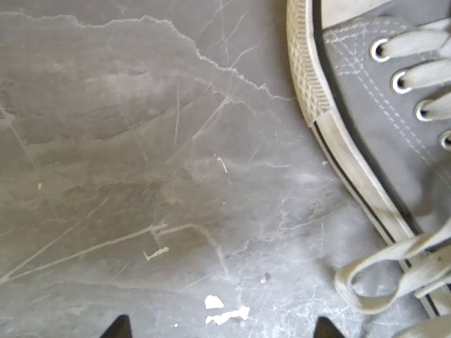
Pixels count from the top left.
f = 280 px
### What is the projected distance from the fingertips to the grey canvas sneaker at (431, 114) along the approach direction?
5 cm more.

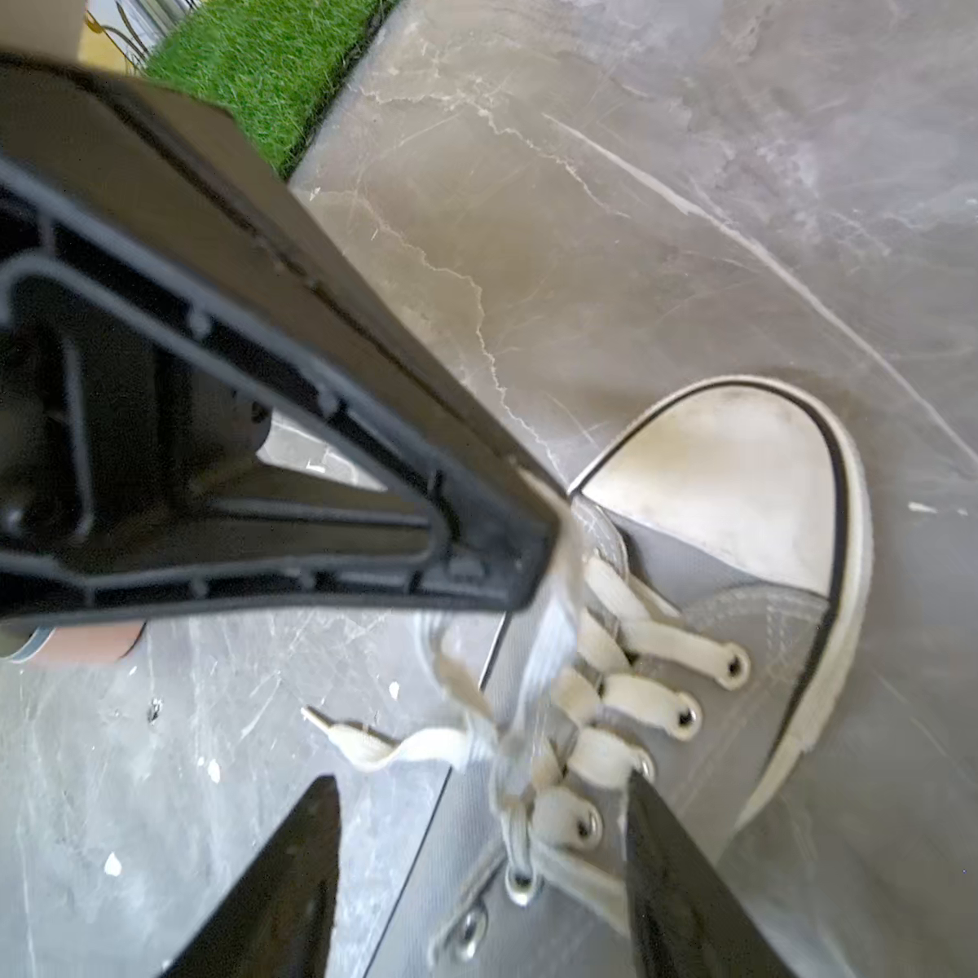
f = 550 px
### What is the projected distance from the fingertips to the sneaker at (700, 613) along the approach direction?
5 cm more.

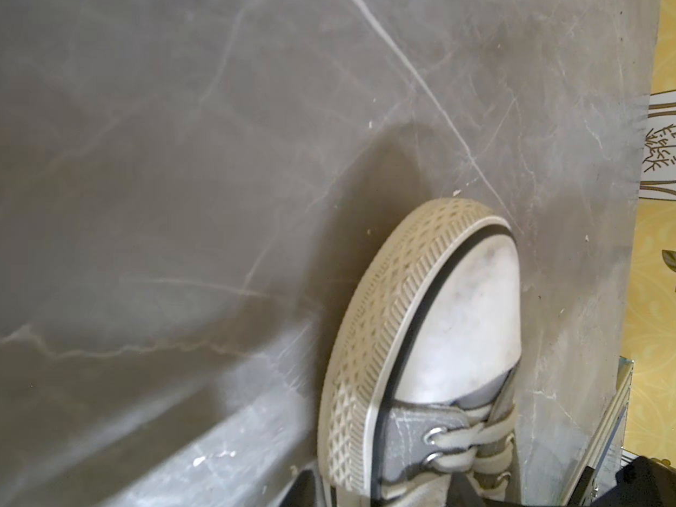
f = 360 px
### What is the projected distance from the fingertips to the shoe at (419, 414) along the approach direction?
2 cm more.

